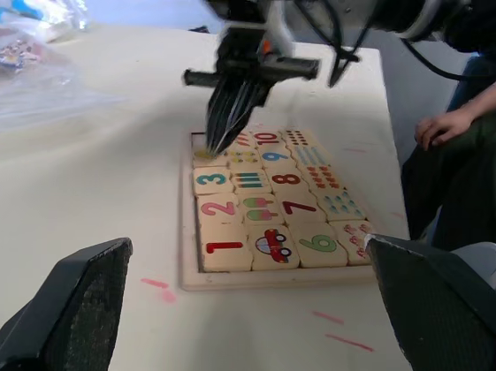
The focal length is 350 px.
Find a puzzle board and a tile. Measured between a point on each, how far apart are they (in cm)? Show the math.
Puzzle board: at (272, 218), depth ≈ 22.7 cm
Tile: at (270, 242), depth ≈ 20.7 cm
Offset across the image ≈ 1.4 cm
Depth offset = 22.7 - 20.7 = 2.0 cm
Total distance = √(offset across the image² + depth offset²) = √(1.4² + 2.0²) = 2.4 cm
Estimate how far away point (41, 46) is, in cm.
50.9
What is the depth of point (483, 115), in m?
0.870
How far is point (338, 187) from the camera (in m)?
0.261
